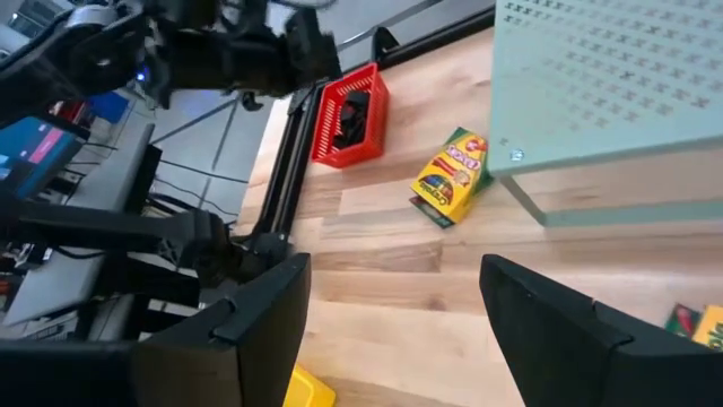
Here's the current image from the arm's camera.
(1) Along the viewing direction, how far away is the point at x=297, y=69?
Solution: 40.3cm
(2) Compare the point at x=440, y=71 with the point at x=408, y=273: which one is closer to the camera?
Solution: the point at x=408, y=273
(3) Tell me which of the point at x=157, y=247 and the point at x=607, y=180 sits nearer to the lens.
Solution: the point at x=607, y=180
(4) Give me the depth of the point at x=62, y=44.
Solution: 30.7cm
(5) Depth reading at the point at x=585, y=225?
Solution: 34.7cm
